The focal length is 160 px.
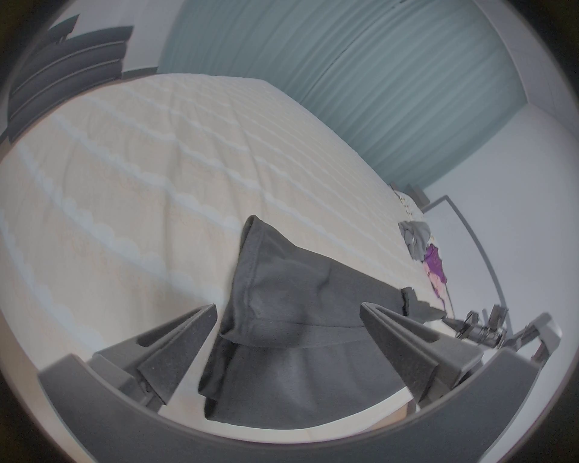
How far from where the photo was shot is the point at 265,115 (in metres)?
0.407

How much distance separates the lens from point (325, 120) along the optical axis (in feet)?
4.009

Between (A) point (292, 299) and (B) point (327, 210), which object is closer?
(A) point (292, 299)

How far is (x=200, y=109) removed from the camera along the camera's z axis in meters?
0.243

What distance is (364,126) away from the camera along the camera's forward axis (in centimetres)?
119.2

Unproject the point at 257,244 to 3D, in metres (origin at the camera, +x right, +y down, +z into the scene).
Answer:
(-0.034, 0.014, 0.164)

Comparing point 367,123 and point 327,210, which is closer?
point 327,210

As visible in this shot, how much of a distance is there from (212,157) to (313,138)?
18.81 inches

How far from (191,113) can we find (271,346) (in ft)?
1.245

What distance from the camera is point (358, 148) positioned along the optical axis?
135.6cm

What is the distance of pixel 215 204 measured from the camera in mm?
169

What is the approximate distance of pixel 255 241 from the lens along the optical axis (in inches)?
6.48

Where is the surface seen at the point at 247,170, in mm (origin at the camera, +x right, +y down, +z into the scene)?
(-65, -96, 229)

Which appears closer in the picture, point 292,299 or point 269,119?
point 292,299

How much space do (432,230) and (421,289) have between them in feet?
3.941

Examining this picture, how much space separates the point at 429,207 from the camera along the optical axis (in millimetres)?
1398

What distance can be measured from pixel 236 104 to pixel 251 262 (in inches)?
17.29

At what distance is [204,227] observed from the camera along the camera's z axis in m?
0.149

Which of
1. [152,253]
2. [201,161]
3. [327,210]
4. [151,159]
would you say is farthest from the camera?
[327,210]

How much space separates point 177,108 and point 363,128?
1.535 meters

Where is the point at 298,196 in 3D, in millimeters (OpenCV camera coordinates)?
(17, -64, 276)

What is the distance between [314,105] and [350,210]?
1302mm

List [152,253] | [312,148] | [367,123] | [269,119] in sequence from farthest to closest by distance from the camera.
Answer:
1. [367,123]
2. [312,148]
3. [269,119]
4. [152,253]
